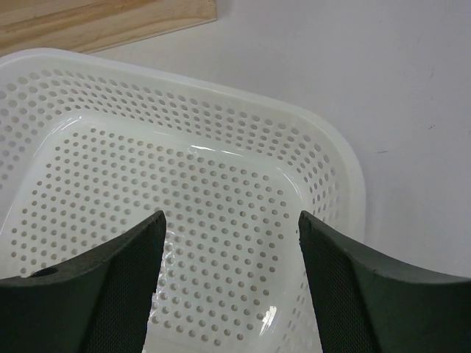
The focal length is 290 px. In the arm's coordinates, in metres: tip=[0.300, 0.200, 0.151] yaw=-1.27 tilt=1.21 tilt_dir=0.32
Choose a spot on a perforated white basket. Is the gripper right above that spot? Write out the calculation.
Perforated white basket: pixel (324, 132)
Spot straight below the gripper: (239, 246)
Gap right in the image ≈ 0.068 m
Gap up in the image ≈ 0.075 m
Image right, in the arm's axes = (cos(yaw), sin(yaw)) = (cos(-1.27), sin(-1.27)) = (0.296, -0.955)
Image up, in the arm's axes = (-sin(yaw), cos(yaw)) = (0.955, 0.296)
Move = gap right × image right + gap up × image up = 0.068 × (0.296, -0.955) + 0.075 × (0.955, 0.296) = (0.092, -0.043) m
Target = tip + move = (0.300, 0.200) + (0.092, -0.043) = (0.392, 0.157) m
Distance to move = √(0.092² + (-0.043)²) = 0.102 m
Lined up (within 0.02 m)? 0.102 ≥ 0.02, so no
